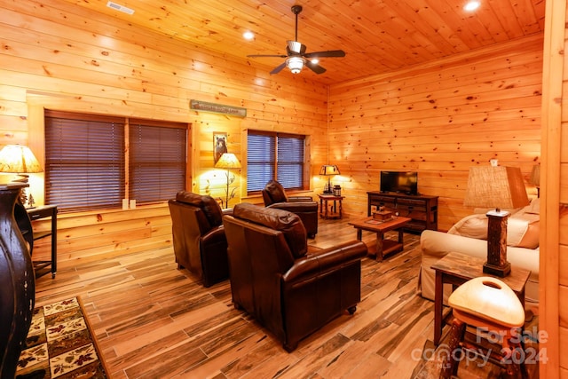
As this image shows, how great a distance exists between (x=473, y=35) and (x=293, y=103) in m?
3.41

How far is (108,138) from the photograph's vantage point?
158 inches

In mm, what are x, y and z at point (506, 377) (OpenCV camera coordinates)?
(1429, 1209, 1792)

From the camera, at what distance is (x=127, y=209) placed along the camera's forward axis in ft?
13.6

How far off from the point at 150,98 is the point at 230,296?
125 inches

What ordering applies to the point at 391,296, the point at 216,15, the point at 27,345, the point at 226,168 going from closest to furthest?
the point at 27,345, the point at 391,296, the point at 216,15, the point at 226,168

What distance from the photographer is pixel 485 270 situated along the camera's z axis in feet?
6.40

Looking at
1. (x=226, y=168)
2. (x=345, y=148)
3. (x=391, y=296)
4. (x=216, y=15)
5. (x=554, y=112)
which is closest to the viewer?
(x=554, y=112)

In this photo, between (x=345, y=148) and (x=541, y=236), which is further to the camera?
(x=345, y=148)

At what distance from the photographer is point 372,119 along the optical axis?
20.6 ft

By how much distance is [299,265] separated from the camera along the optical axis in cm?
201

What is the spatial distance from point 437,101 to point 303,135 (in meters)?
2.92

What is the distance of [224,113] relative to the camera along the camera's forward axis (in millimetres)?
5062

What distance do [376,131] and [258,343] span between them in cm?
528

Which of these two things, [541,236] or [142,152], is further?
[142,152]

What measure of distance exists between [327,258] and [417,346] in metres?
0.93

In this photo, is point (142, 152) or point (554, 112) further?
point (142, 152)

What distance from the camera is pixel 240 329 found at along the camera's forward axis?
7.67 ft

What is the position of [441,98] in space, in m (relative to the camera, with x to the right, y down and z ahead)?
(2.96, -1.70, 5.23)

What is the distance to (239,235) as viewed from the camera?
7.50 feet

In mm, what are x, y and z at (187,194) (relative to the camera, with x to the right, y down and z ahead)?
(-1105, 61, 3199)

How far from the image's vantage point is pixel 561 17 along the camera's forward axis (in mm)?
1042

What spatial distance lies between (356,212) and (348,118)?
228 centimetres
